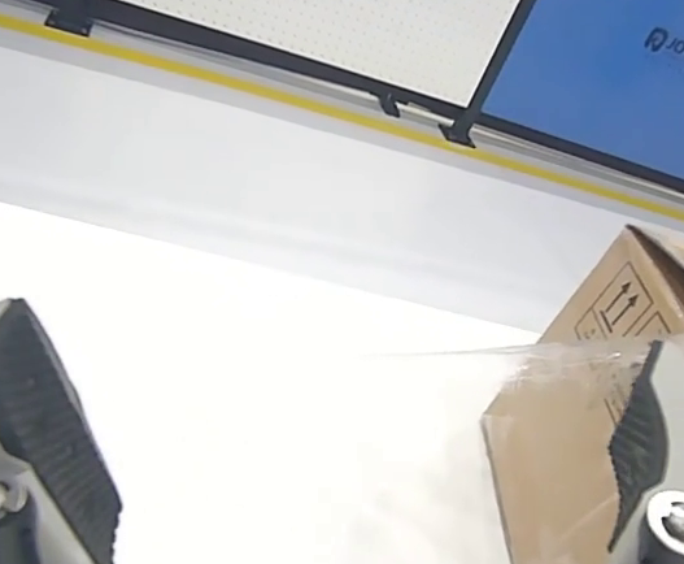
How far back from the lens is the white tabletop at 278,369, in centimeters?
38.1 centimeters
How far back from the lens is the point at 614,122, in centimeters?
263.5 centimeters
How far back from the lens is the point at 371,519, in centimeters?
32.2 centimeters
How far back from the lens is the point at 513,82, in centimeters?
246.0 centimeters
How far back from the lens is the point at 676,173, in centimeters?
284.9 centimeters
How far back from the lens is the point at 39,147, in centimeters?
150.5 centimeters
